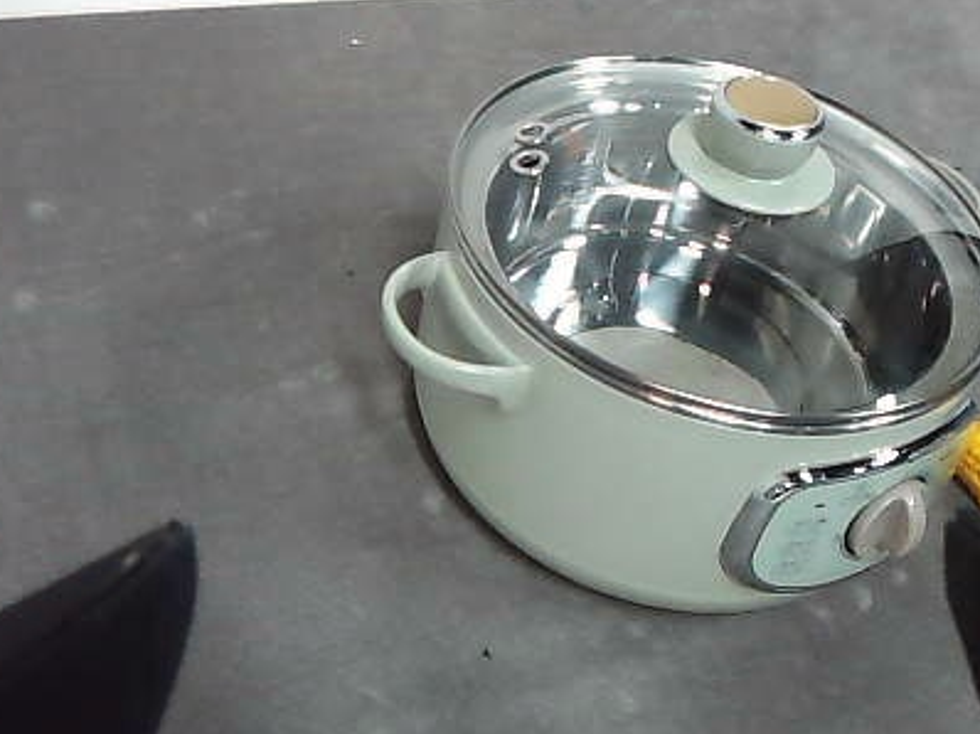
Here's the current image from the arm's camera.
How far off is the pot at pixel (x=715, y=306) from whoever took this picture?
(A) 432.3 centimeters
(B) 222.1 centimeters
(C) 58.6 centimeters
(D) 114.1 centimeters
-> (C)
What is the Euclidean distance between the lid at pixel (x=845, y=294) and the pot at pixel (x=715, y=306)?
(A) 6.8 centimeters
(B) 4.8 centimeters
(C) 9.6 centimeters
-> (A)
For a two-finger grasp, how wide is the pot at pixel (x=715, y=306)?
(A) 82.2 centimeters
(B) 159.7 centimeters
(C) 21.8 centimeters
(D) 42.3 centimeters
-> (C)
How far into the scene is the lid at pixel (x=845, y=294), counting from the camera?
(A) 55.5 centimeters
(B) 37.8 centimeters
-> (A)
